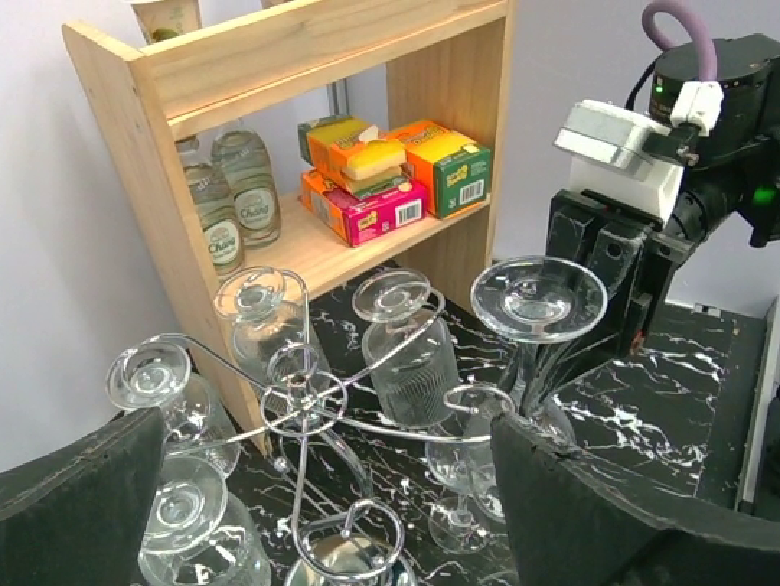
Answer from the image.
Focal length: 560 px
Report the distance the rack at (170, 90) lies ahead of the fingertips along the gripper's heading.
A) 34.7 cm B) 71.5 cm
A)
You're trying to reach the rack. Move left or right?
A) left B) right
A)
